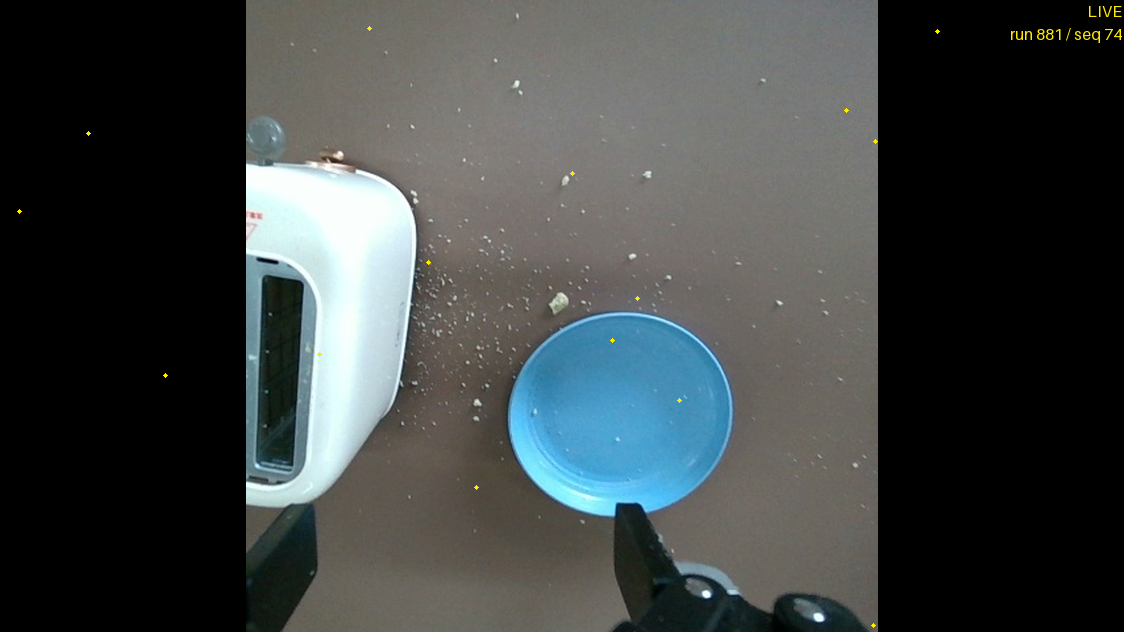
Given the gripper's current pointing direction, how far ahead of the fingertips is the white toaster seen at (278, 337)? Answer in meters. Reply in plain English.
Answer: The white toaster seen at (278, 337) is 0.178 metres ahead.
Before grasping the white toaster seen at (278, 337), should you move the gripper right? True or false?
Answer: False
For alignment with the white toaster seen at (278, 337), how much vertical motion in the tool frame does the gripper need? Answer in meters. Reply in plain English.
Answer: Approximately 0.036 metres up.
